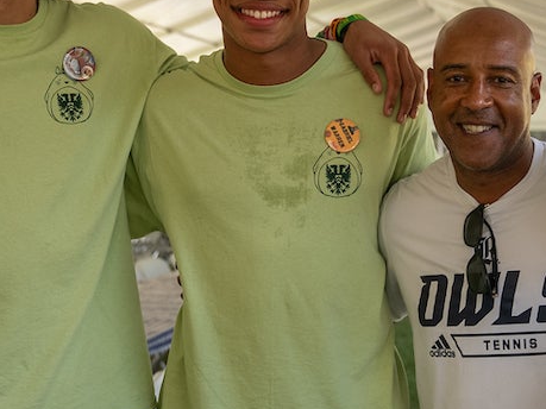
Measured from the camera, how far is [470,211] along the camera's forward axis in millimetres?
1977

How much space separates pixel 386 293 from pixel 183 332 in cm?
47

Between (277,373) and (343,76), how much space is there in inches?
28.0

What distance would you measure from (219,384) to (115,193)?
1.55ft

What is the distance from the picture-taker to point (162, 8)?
15.5m

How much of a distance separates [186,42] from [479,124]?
670 inches

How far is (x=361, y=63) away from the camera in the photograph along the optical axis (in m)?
2.16

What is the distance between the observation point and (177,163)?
205 cm

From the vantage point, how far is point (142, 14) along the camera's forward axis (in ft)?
50.4

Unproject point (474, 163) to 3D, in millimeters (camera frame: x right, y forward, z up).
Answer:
(435, 1926, 89)

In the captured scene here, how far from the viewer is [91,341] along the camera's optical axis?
1929 millimetres

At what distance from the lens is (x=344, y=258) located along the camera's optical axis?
1997 mm

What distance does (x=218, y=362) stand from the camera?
1991 millimetres

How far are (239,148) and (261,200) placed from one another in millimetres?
132

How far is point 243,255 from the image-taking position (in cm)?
198

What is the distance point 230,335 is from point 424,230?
0.49 meters

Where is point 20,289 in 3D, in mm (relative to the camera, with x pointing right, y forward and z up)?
(-495, 1863, -169)

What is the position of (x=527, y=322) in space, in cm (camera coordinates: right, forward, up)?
(54, 189, -25)
